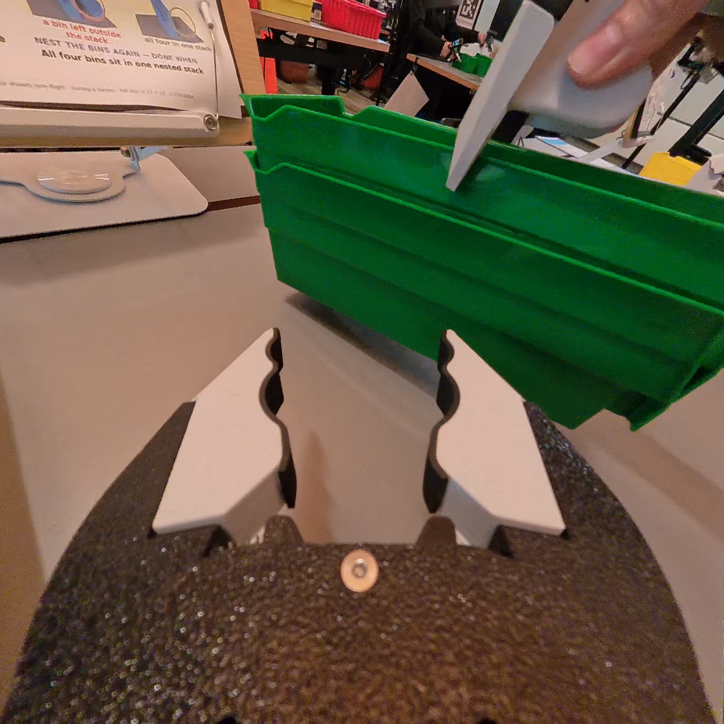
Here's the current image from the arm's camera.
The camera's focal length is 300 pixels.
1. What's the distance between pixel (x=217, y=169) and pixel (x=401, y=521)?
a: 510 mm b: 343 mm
a
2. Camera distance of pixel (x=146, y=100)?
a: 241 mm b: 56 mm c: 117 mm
a
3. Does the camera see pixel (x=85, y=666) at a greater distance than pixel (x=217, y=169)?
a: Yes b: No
b
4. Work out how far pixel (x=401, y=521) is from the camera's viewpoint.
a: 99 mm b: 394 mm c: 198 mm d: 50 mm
c
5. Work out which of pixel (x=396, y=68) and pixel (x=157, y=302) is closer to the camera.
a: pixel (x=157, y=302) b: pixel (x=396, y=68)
a
